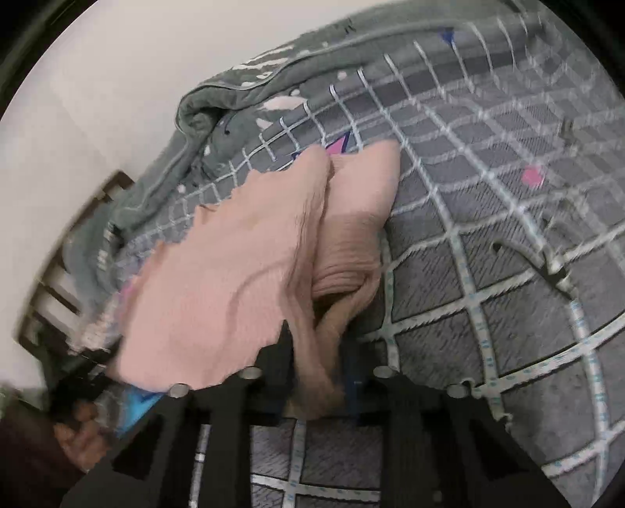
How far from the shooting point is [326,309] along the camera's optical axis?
109mm

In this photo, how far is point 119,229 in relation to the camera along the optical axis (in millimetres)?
485

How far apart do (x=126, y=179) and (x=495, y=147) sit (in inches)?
55.31

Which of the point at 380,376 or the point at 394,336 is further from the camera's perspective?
the point at 394,336

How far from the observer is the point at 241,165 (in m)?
0.351

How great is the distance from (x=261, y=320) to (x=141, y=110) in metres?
1.086

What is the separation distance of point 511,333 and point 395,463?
58mm

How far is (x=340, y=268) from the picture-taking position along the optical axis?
10.9cm

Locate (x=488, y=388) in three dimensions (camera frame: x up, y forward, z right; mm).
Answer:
(-40, 57, 56)

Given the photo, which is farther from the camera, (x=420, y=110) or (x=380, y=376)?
(x=420, y=110)

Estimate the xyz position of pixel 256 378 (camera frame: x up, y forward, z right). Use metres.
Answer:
(-0.038, 0.073, -0.021)

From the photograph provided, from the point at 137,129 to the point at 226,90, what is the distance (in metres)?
0.790

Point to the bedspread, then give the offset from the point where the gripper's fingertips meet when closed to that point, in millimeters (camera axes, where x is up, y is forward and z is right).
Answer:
[488, 274], offset (33, -49, 69)

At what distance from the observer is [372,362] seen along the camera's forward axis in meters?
0.081

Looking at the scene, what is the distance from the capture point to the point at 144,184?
1.606 ft

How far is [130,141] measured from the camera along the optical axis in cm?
74.2

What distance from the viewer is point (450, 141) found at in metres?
0.151

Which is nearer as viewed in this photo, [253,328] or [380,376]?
[380,376]
